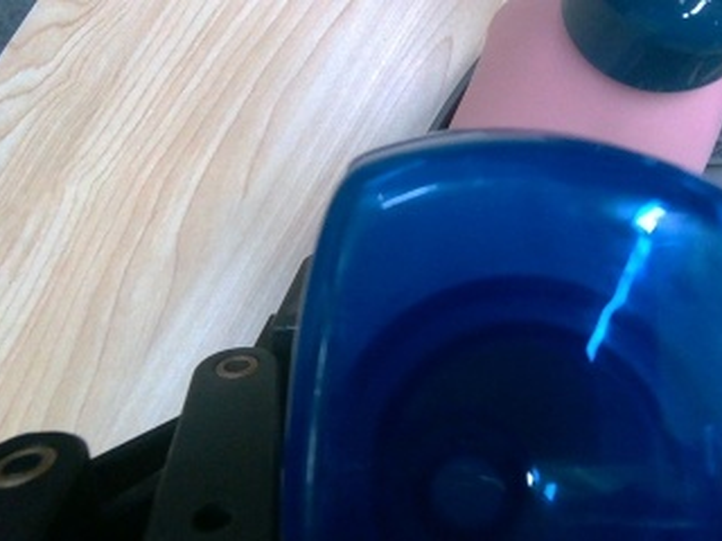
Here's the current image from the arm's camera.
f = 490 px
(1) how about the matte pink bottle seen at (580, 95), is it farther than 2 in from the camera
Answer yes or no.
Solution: yes
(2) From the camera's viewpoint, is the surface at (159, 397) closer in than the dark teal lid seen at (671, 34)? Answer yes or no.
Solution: no
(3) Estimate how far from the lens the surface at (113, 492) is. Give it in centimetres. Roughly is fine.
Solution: Somewhere near 7 cm.
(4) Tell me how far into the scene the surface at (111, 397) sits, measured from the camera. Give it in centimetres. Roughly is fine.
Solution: 22 cm or so.
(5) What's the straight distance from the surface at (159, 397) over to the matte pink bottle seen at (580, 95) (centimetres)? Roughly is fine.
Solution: 20 cm or so.
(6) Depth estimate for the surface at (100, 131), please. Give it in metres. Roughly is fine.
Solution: About 0.24 m.
